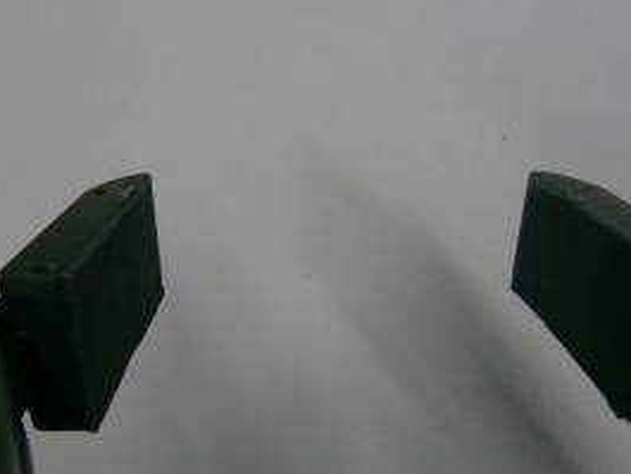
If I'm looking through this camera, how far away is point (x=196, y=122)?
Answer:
6.6 inches.
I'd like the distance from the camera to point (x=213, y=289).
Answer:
5.8 inches.
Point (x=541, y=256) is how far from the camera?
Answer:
3.7 inches.
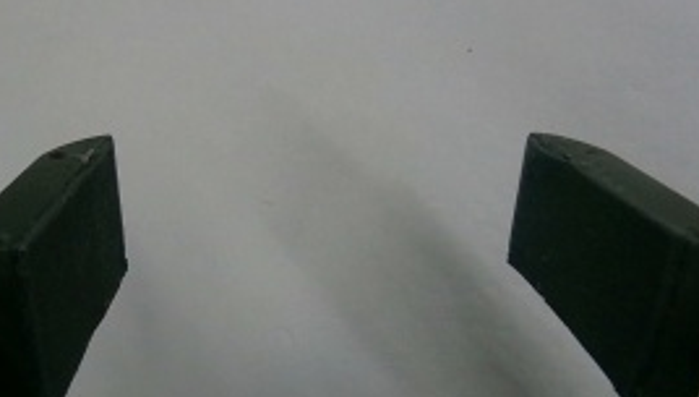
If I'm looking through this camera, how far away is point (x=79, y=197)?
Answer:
3.1 inches.
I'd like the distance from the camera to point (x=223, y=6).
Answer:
6.6 inches.
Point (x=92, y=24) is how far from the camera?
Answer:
6.7 inches.
